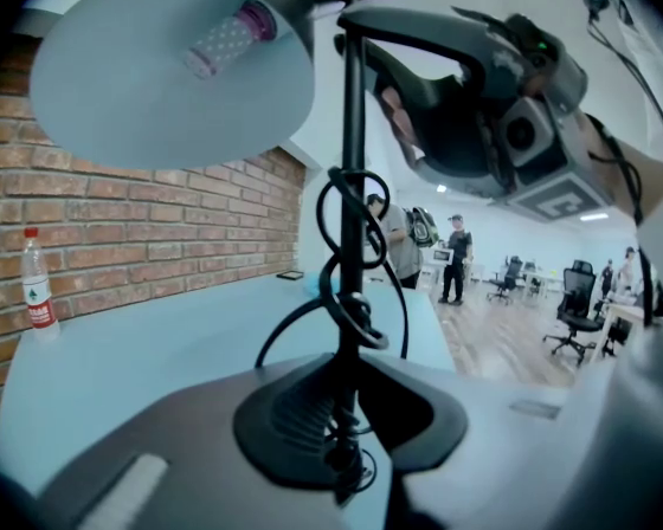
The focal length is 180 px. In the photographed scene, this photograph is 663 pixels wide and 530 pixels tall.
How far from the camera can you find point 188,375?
0.690 feet

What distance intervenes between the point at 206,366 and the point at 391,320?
1.513ft

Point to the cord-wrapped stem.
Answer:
(351,207)

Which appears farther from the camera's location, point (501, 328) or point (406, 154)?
point (501, 328)

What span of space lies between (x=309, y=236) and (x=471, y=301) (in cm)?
376.8

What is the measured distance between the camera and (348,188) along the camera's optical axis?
3.83 inches

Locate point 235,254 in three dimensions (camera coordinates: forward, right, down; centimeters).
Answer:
(72.6, -41.8, -4.5)

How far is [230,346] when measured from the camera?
310mm

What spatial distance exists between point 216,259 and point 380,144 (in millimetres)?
3186

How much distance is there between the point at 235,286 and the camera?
671 millimetres

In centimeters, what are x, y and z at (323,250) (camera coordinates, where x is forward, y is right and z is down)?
(111.7, -4.9, -9.4)

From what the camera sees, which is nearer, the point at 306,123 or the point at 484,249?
the point at 306,123

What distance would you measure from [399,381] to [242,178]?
856 mm

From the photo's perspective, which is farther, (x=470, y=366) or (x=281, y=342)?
(x=470, y=366)

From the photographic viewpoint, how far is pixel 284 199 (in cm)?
97.6

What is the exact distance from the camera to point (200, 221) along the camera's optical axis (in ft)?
1.831

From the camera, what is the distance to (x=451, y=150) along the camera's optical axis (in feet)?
0.257

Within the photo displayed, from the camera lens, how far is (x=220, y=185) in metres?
0.601
